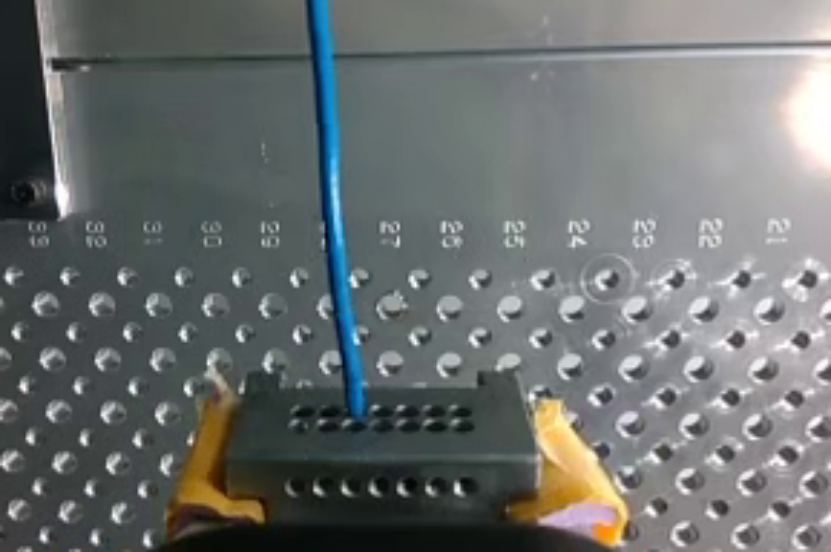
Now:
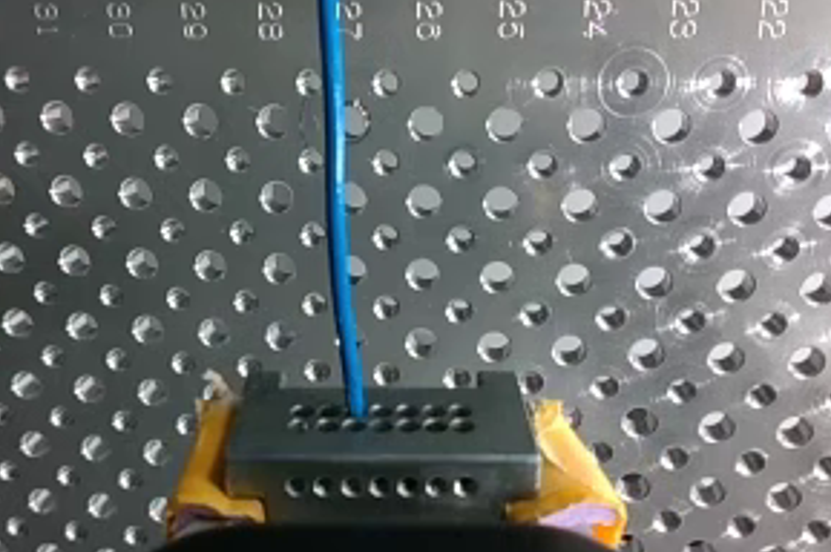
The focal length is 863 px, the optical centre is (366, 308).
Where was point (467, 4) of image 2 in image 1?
[481, 223]
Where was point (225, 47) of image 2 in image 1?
[294, 253]
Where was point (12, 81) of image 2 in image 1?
[123, 278]
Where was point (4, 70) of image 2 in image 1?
[116, 269]
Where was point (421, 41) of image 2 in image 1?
[445, 249]
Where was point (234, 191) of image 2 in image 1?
[299, 359]
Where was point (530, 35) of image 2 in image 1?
[529, 245]
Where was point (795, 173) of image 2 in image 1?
[733, 343]
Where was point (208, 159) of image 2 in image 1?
[278, 335]
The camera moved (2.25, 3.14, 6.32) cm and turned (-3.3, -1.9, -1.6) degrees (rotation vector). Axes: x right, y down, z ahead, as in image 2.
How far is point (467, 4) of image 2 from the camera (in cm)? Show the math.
Same point in image 1: (481, 223)
Lens distortion: small
Corrected for the turn = (481, 223) rotated by (3.3, 1.9, 1.6) degrees = (514, 176)
Shift in y = 176 - 4 = 172 px
Pixels from centre = 176 - 308 = -132 px
Depth = (focal length * move down - pixels from centre * move ahead) / shift = (863 * 3.14 - (-132) * 6.32) / 172 = (2709.82 - (-834.24)) / 172 = 3544.06 / 172 = 20.6 cm
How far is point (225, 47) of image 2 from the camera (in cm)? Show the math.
Same point in image 1: (294, 253)
Lens distortion: small
Corrected for the turn = (294, 253) rotated by (3.3, 1.9, 1.6) degrees = (325, 201)
Shift in y = 201 - 47 = 154 px
Pixels from centre = 201 - 308 = -107 px
Depth = (focal length * move down - pixels from centre * move ahead) / shift = (863 * 3.14 - (-107) * 6.32) / 154 = (2709.82 - (-676.24)) / 154 = 3386.06 / 154 = 22.0 cm
